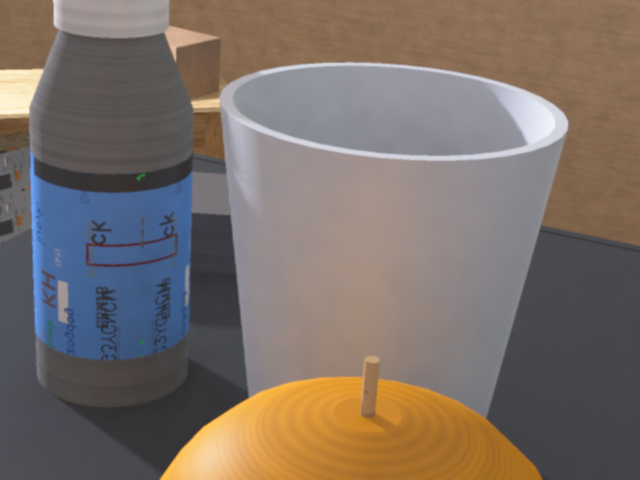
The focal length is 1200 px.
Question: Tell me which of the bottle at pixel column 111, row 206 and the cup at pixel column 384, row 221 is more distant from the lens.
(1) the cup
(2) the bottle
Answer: 2

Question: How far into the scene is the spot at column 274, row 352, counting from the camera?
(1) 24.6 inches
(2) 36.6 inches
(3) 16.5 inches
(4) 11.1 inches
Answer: 4

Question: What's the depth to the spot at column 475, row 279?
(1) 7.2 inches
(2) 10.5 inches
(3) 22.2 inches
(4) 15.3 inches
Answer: 2

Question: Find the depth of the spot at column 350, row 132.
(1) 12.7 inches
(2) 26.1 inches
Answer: 1

